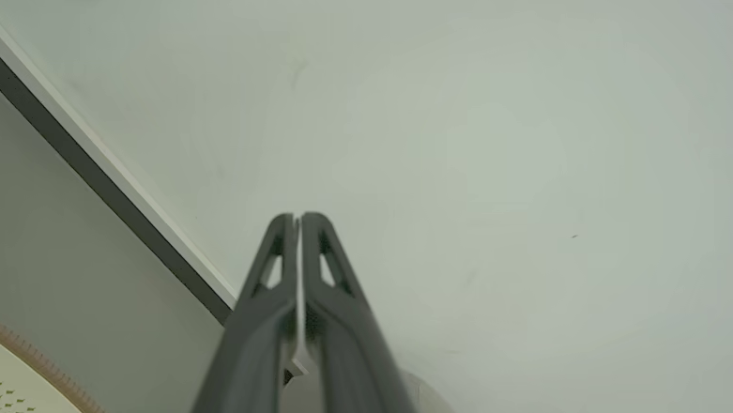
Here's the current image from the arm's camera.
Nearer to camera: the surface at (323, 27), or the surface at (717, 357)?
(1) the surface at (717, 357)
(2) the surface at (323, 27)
2
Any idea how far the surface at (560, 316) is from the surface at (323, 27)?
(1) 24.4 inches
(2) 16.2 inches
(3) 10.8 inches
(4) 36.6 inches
1
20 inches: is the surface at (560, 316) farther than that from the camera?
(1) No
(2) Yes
2
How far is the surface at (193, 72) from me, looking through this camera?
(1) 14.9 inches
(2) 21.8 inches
2
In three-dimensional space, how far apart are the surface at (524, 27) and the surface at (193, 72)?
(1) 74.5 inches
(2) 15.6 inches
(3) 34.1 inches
2
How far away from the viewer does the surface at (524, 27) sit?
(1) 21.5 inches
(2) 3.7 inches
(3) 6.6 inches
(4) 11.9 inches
1
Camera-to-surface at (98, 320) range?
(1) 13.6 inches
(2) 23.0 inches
2
